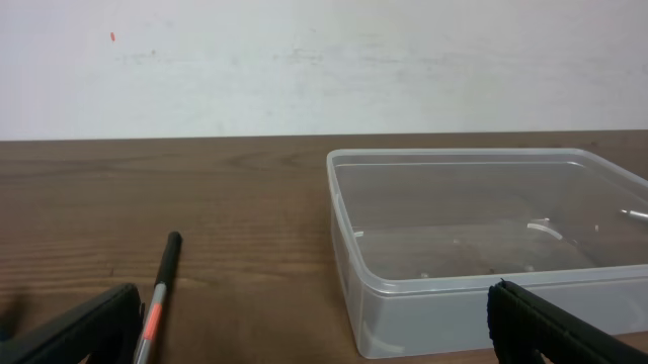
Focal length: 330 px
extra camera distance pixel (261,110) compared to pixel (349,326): 12 in
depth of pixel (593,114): 28 in
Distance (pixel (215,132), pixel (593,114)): 31 in
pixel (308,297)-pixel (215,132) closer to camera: pixel (308,297)
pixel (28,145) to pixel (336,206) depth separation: 10 in
